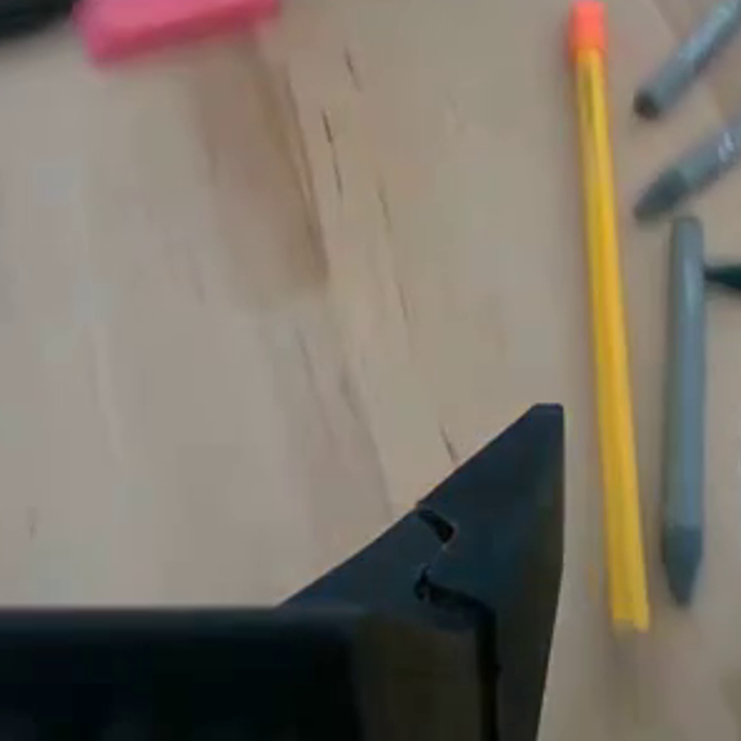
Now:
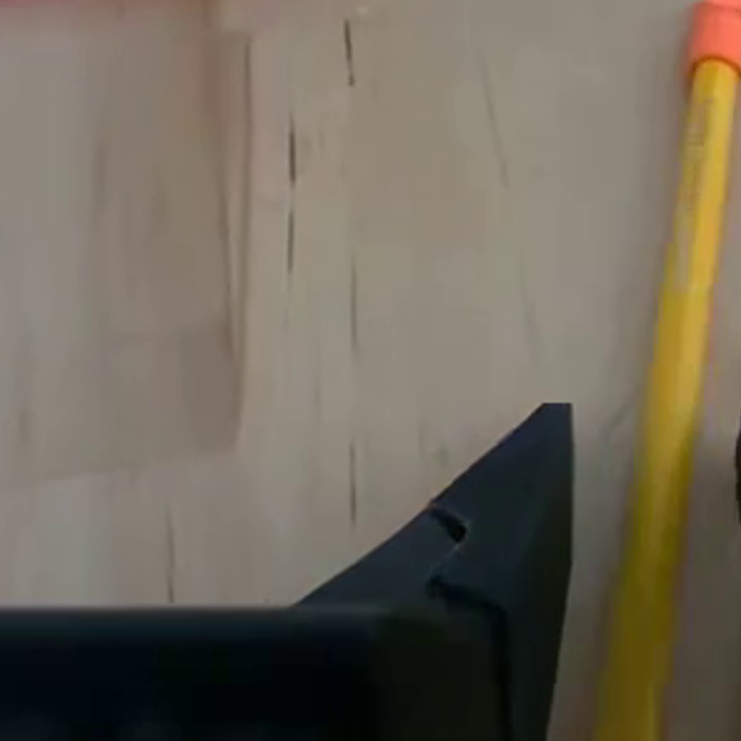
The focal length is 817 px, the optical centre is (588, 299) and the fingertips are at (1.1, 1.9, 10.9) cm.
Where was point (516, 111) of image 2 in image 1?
[465, 91]
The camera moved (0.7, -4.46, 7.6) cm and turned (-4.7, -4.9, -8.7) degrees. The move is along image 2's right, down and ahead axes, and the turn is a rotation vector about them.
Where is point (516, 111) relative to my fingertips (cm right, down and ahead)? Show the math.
Match in image 1: (465, 91)
Lens distortion: small
Without the rotation = (465, 91) rotated by (4.7, 4.9, 8.7) degrees = (572, 9)
Parallax in y = 9 - 111 = -102 px
Pixels from centre = 9 - 299 = -290 px
Depth = (focal length * move down - pixels from centre * move ahead) / parallax = (817 * (-4.46) - (-290) * 7.6) / (-102) = (-3643.82 - (-2204)) / (-102) = -1439.82 / (-102) = 14.1 cm
Right of the camera = (x - centre x) * depth / focal length = (516 - 588) * 14.1 / 817 = -1.2 cm
Down from the camera = (y - centre y) * depth / focal length = (111 - 299) * 14.1 / 817 = -3.2 cm
Offset = (right, down, depth) - fingertips = (-1.2, -3.2, 14.1) - (1.1, 1.9, 10.9) = (-2.3, -5.1, 3.2) cm
Between the fingers? no
